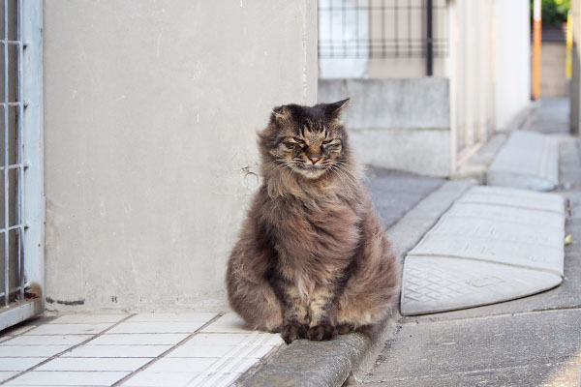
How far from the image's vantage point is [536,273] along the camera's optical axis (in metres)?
5.12

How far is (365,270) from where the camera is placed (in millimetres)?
3830

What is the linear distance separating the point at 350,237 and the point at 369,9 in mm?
7491

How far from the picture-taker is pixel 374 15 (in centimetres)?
1073

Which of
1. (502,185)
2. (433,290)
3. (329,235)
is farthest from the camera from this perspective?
(502,185)

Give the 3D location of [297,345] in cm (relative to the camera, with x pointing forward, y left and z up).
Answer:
(365, -3, -70)

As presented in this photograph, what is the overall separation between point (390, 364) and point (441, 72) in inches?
285

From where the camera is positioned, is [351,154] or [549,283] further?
[549,283]

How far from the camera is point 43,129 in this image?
439 centimetres

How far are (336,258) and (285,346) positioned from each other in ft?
1.54

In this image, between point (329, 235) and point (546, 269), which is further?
point (546, 269)

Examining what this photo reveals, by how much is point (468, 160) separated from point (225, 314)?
26.4 ft

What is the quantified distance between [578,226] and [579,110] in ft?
34.4

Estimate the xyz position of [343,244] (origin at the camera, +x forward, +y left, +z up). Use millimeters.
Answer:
(3715, -246, -237)

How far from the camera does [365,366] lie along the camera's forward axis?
12.7ft

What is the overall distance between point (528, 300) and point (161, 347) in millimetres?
2300

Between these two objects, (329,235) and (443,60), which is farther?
(443,60)

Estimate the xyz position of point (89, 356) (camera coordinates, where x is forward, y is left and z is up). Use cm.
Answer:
(356, 90, -73)

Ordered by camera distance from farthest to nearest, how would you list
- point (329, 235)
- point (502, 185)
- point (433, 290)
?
1. point (502, 185)
2. point (433, 290)
3. point (329, 235)

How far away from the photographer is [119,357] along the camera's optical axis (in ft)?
11.5

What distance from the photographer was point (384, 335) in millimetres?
4336

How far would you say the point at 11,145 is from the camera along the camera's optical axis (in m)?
4.24

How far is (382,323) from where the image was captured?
168 inches
